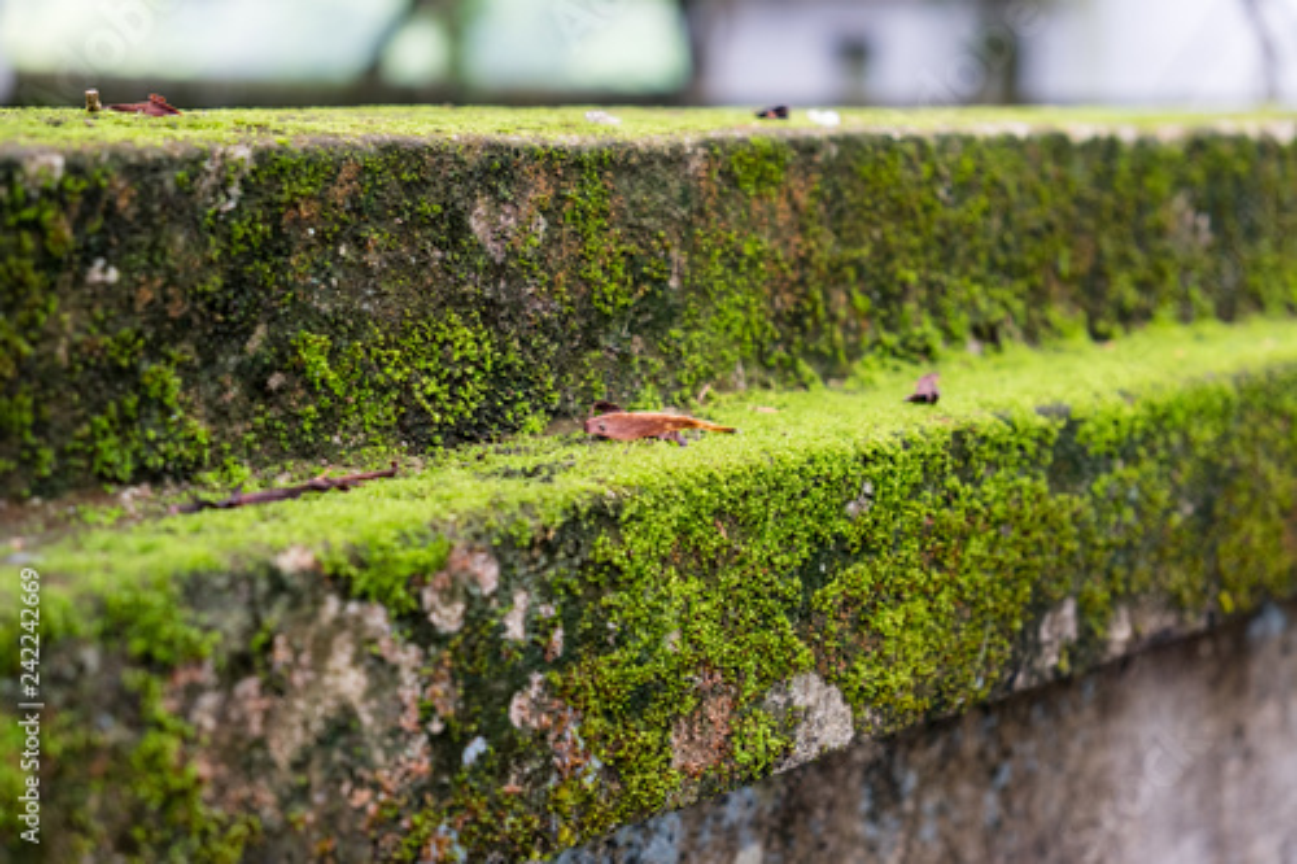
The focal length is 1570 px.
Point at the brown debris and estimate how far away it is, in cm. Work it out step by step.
Location: (286, 491)
Edge pixels: (172, 509), (395, 473)
Size in pixels = sqrt((395 - 172)^2 + (509 - 473)^2) = 226 px
True size ≈ 6.8 cm
Depth = focal length * true size / size in pixels = 1570 * 6.8 / 226 = 47.2 cm
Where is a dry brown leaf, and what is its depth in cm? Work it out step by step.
Location: (647, 426)
Edge pixels: (587, 426), (735, 429)
Size in pixels = sqrt((735 - 587)^2 + (429 - 426)^2) = 148 px
True size ≈ 5.0 cm
Depth = focal length * true size / size in pixels = 1570 * 5.0 / 148 = 53.0 cm
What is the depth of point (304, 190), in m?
0.472
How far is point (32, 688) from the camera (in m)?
0.378
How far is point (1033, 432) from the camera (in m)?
0.588
